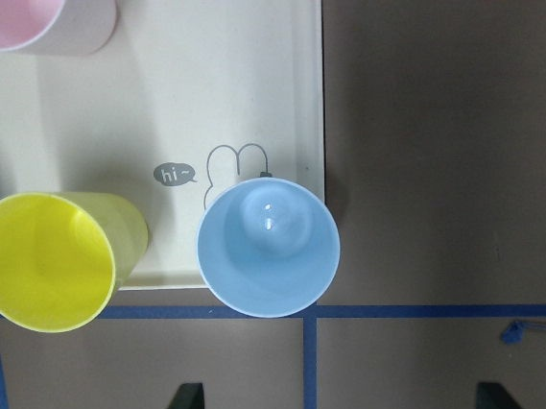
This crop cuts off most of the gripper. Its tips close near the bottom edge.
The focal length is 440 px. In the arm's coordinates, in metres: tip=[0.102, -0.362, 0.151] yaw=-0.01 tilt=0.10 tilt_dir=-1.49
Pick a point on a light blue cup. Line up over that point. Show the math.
Light blue cup: pixel (270, 249)
Spot straight below the gripper: (325, 268)
Gap right in the picture ≈ -0.037 m
Gap up in the picture ≈ 0.019 m
Picture right, in the arm's axes = (cos(yaw), sin(yaw)) = (cos(-0.01), sin(-0.01)) = (1.000, -0.010)
Picture up, in the arm's axes = (-sin(yaw), cos(yaw)) = (0.010, 1.000)
Move = gap right · picture right + gap up · picture up = -0.037 · (1.000, -0.010) + 0.019 · (0.010, 1.000) = (-0.037, 0.019) m
Target = tip + move = (0.102, -0.362) + (-0.037, 0.019) = (0.065, -0.343) m
Length of the move = √((-0.037)² + 0.019²) = 0.042 m
Lined up before moving (within 0.02 m)? 0.042 ≥ 0.02, so no
